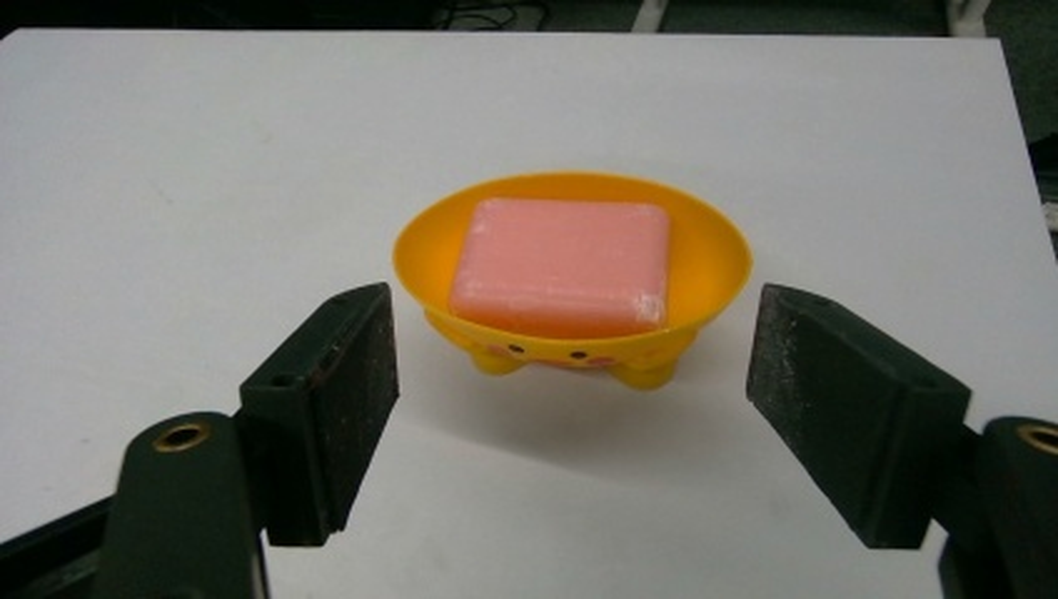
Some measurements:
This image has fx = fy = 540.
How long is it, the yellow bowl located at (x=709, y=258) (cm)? ~12.3 centimetres
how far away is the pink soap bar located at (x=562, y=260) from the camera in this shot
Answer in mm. ~189 millimetres
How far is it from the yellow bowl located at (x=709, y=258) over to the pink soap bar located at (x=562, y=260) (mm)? ~54 millimetres
